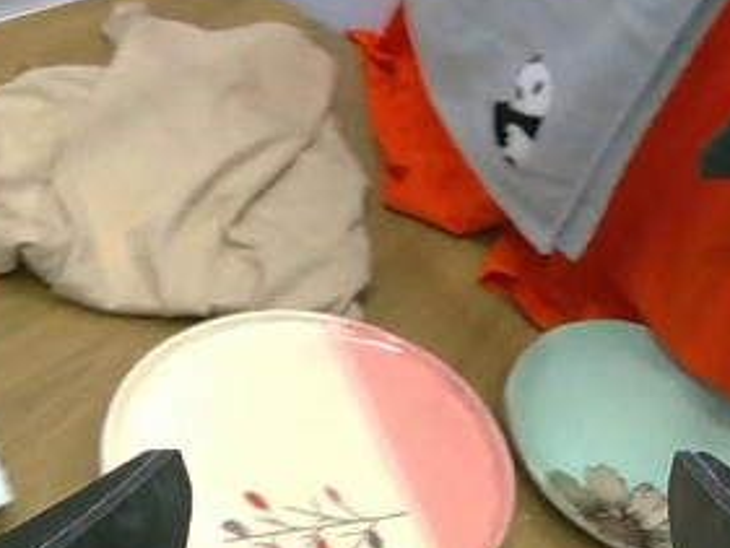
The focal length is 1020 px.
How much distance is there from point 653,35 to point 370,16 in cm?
46.7

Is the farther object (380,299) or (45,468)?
(380,299)

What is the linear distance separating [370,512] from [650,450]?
21.0 centimetres

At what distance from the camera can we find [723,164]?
0.365 m

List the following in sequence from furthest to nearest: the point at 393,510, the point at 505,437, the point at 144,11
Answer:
the point at 144,11 → the point at 505,437 → the point at 393,510

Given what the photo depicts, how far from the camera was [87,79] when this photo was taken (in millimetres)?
736

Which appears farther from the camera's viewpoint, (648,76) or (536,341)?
(536,341)

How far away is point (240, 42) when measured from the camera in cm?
82.3

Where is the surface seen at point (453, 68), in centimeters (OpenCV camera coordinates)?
(5.9, -13.3, 67.0)

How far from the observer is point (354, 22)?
0.960 metres

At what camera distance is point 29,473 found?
1.701 ft

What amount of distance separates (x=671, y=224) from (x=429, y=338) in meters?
0.174

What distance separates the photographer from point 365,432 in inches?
21.49

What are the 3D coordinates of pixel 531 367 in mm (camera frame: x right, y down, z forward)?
(105, 59, 634)

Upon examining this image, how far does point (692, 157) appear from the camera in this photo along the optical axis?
628 millimetres

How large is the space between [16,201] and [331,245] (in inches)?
7.49

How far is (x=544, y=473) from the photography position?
1.884 feet

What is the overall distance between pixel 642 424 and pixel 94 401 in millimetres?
333

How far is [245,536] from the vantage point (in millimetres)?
481

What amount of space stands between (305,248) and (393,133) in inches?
7.45

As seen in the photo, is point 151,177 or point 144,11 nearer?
point 151,177

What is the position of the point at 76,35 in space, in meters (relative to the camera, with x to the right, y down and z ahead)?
(-0.221, -0.183, 0.826)

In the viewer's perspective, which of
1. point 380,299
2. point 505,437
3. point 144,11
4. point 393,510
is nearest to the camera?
point 393,510
